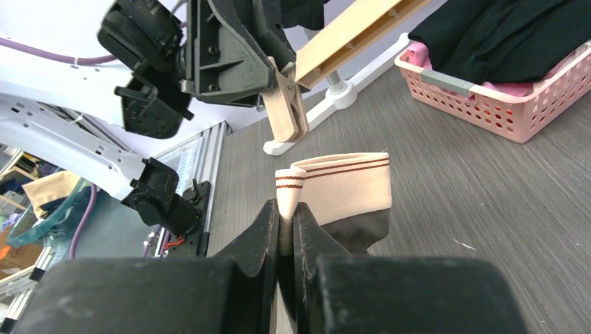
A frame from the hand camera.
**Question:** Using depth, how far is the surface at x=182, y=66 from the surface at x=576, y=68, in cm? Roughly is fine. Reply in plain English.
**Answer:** The direct distance between the surface at x=182, y=66 and the surface at x=576, y=68 works out to 41 centimetres.

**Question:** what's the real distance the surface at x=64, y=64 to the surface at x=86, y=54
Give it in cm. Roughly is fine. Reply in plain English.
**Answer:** distance from the surface at x=64, y=64 to the surface at x=86, y=54 is roughly 35 centimetres

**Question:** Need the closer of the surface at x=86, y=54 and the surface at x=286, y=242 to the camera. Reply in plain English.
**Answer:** Between the surface at x=286, y=242 and the surface at x=86, y=54, the nearer to the camera turns out to be the surface at x=286, y=242.

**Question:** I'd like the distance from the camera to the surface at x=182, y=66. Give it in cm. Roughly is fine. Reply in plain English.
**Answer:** Relative to the camera, the surface at x=182, y=66 sits at a depth of 29 centimetres.

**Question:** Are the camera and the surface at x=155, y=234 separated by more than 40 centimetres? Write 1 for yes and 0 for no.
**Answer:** 1

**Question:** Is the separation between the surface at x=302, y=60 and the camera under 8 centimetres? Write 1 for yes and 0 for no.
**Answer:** 0

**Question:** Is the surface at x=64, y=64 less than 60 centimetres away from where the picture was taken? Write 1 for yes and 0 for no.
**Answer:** 1

